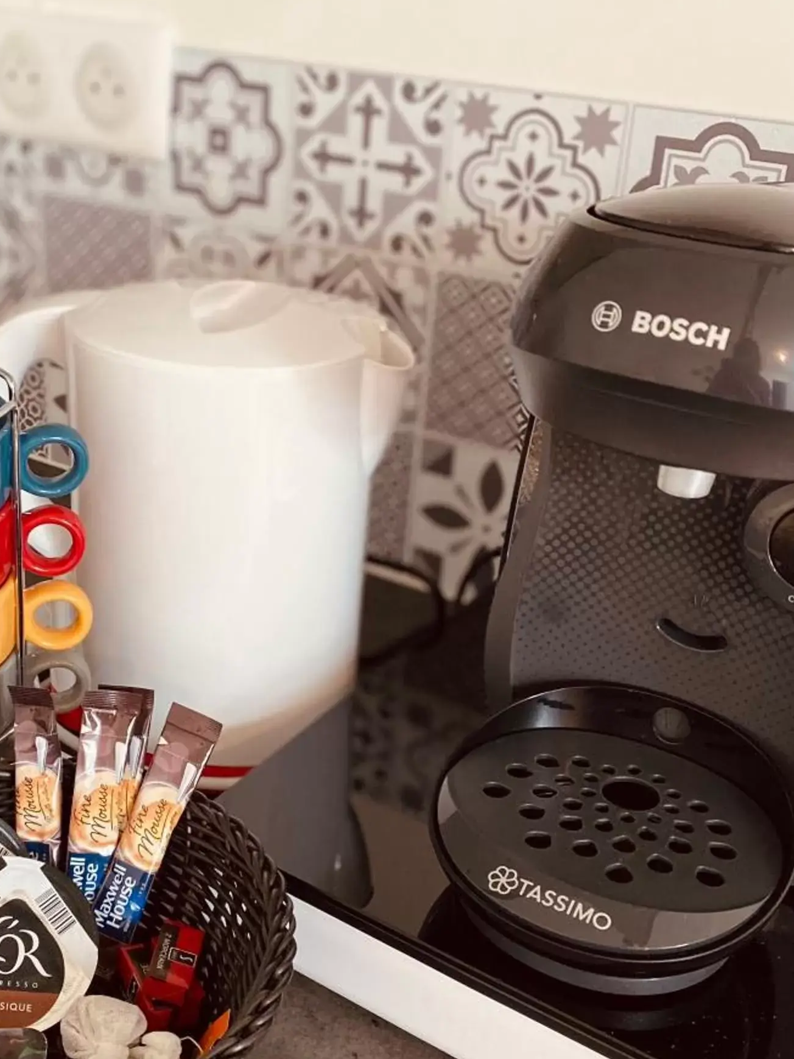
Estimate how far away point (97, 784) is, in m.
0.601
